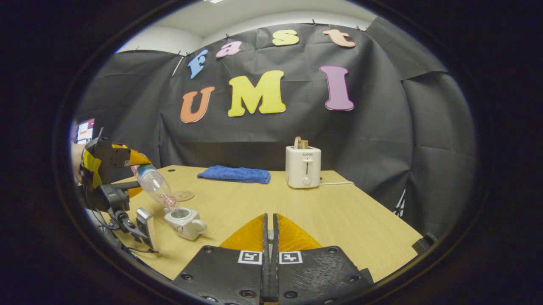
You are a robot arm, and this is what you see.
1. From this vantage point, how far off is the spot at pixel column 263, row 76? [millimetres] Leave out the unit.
687
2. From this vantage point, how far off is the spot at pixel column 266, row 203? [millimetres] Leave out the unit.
385
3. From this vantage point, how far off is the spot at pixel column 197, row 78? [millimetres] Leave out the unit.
819
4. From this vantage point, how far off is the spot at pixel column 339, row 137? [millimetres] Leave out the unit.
639
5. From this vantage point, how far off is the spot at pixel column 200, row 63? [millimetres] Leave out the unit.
803
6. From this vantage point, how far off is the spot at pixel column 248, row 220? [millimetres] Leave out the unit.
288
